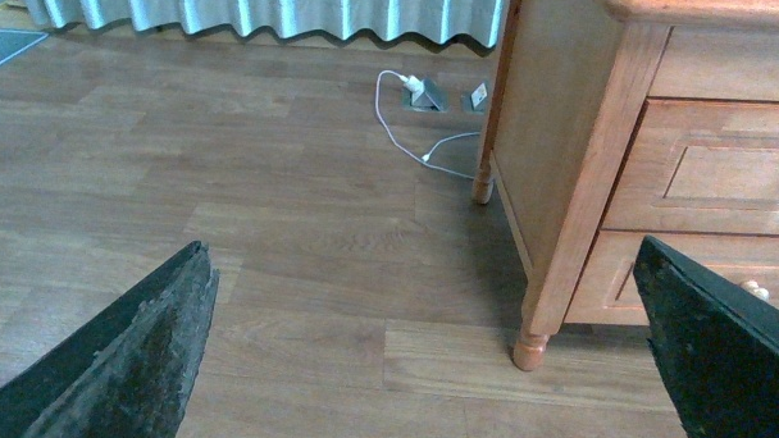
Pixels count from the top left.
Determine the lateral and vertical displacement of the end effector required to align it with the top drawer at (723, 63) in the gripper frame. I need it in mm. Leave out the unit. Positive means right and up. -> 283, -73
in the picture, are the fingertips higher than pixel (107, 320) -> yes
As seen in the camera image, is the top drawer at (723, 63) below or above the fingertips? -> above
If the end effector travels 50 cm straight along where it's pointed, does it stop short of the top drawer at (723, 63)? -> no
